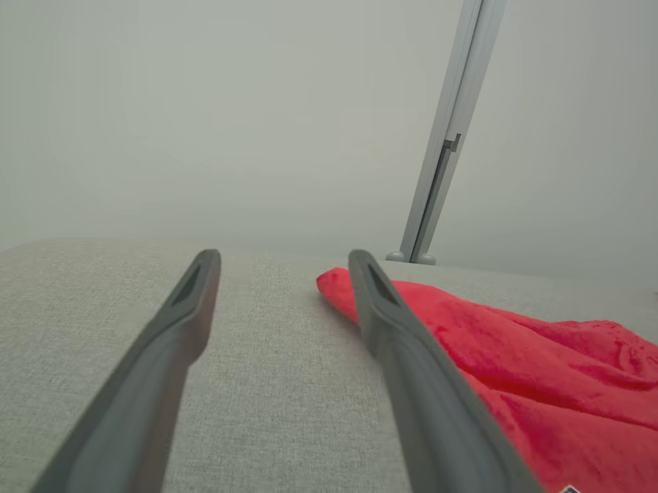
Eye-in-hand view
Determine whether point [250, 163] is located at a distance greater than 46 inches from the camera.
no
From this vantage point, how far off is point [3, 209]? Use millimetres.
694 millimetres
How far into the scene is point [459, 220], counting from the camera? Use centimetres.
74.9 centimetres
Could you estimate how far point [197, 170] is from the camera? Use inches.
26.4 inches
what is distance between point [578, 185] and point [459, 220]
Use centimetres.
23.9 centimetres
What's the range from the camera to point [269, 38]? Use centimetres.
56.7 centimetres
